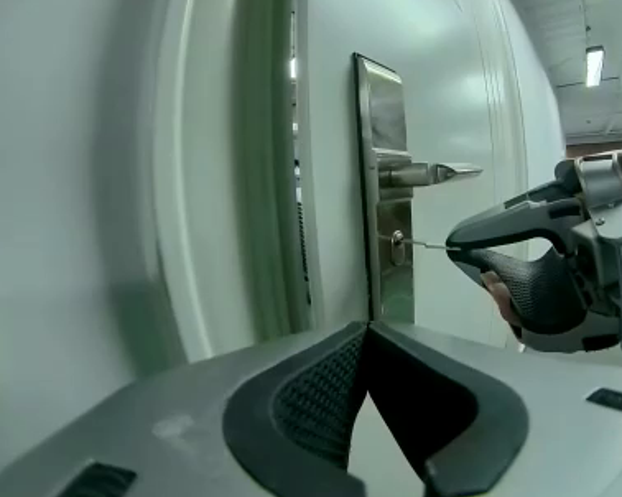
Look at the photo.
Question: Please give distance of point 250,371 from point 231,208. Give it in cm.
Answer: 14.3

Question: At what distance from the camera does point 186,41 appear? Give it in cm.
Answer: 14.7

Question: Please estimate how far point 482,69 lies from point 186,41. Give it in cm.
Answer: 65.5

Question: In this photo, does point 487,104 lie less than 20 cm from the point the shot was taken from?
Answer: No

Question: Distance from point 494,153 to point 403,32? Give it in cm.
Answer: 42.9

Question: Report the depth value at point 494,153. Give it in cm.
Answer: 48.2

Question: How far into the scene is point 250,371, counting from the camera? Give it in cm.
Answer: 8.0

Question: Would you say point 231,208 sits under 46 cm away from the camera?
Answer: Yes

